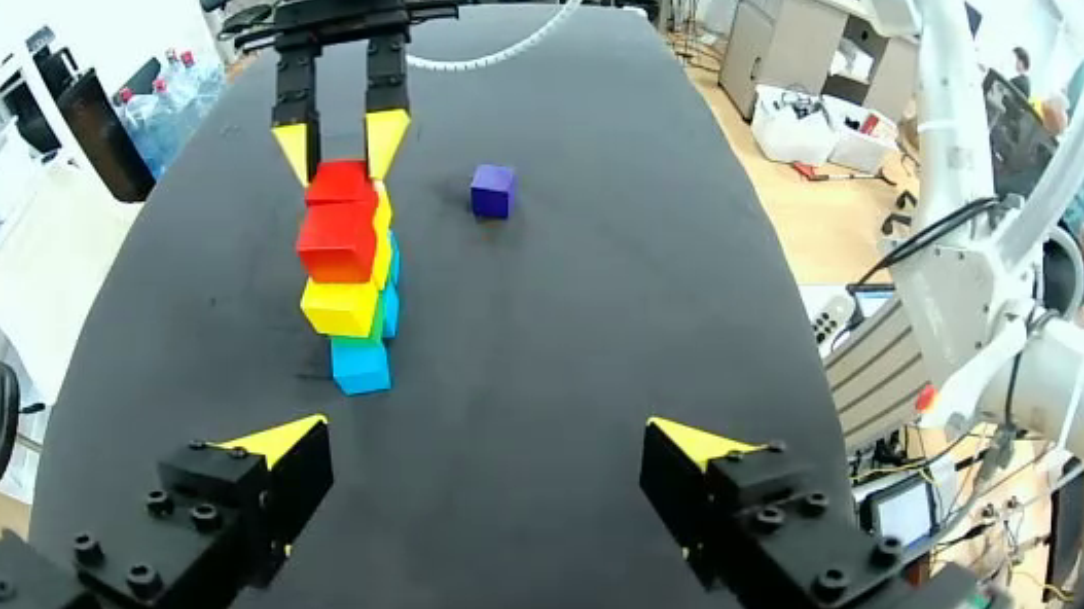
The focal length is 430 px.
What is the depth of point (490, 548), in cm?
20.8
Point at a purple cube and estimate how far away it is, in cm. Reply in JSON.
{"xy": [494, 180], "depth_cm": 34.1}
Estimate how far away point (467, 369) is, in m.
0.28
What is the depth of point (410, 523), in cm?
21.8
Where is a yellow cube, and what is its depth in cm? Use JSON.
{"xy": [338, 309], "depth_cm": 20.6}
